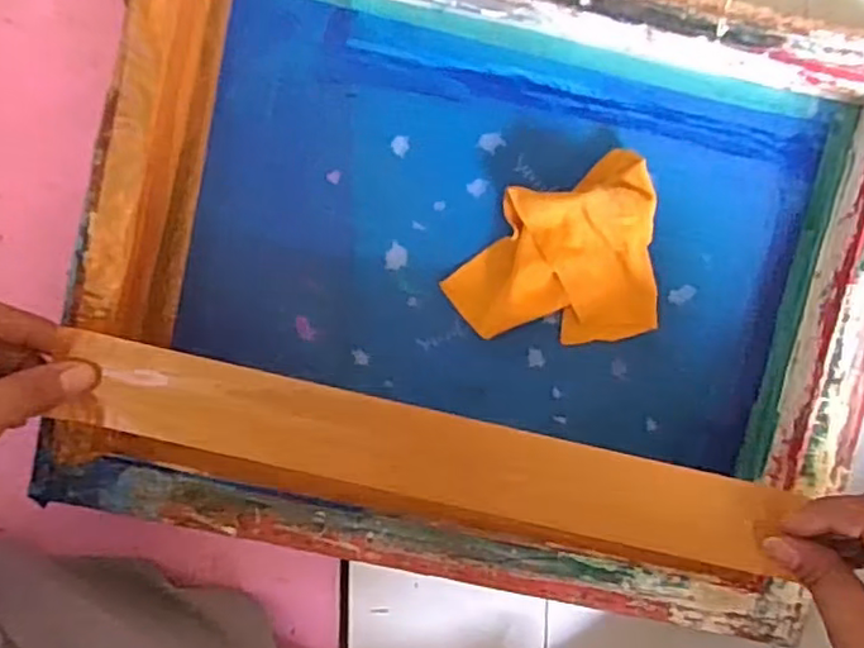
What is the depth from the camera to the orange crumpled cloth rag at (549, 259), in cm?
46.3
